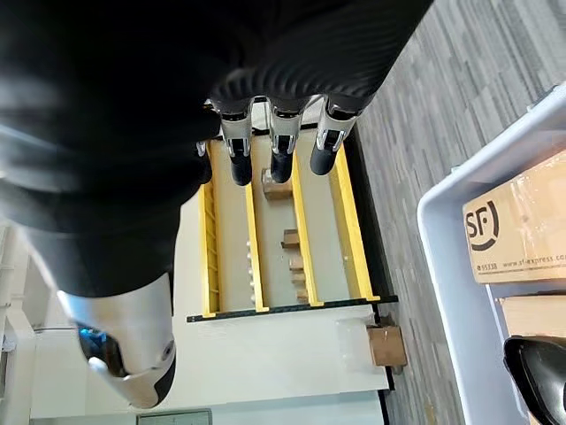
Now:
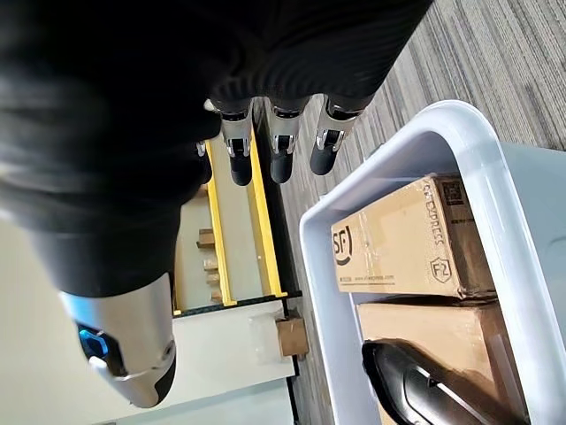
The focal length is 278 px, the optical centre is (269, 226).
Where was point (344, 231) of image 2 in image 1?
[485, 208]
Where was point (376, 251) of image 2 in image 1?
[540, 227]
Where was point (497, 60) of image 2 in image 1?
out of view
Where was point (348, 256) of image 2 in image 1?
[492, 238]
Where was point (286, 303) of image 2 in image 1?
[378, 308]
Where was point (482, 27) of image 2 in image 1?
out of view
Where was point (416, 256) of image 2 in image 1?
out of view
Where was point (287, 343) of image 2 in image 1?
[381, 352]
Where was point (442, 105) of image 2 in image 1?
out of view
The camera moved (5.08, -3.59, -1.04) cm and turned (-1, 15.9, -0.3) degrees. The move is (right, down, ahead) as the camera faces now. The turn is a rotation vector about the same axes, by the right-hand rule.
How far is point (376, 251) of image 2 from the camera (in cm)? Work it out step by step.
Same point in image 1: (540, 227)
Lens distortion: small
Corrected for the turn = (540, 227) rotated by (1, -15.9, 0.3) degrees = (419, 223)
Shift in x = 419 - 376 = 43 px
Pixels from centre = 419 - 269 = 150 px
Depth = (focal length * move right - pixels from centre * move ahead) / shift = (278 * 5.08 - 150 * (-1.04)) / 43 = (1412.24 - (-156)) / 43 = 1568.24 / 43 = 36.5 cm
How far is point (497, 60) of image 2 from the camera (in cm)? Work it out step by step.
Same point in image 1: out of view, so can't triangulate
Depth ≈ 54.2 cm
